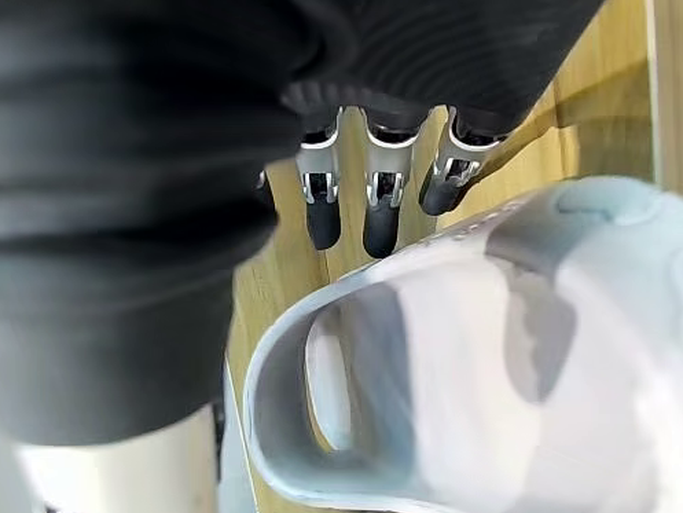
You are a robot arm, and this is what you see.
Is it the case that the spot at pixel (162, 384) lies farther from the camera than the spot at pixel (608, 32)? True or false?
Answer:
False.
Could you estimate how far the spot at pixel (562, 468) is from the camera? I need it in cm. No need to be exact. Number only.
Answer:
11
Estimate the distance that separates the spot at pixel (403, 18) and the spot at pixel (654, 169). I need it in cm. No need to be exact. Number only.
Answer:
7
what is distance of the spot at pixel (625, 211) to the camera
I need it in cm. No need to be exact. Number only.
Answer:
9
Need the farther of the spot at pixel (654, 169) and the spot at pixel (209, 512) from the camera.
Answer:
spot at pixel (654, 169)
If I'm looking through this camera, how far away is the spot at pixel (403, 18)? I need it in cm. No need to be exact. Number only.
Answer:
6
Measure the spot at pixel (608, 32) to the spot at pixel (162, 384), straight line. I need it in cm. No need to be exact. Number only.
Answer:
11
